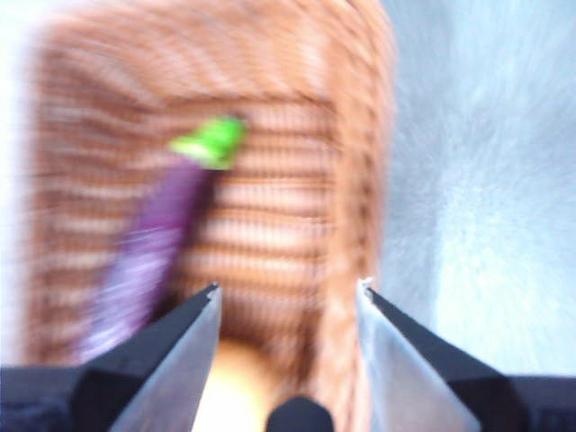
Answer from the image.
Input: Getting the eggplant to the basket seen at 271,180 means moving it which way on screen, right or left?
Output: right
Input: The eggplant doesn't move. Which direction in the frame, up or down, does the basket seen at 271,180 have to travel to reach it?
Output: down
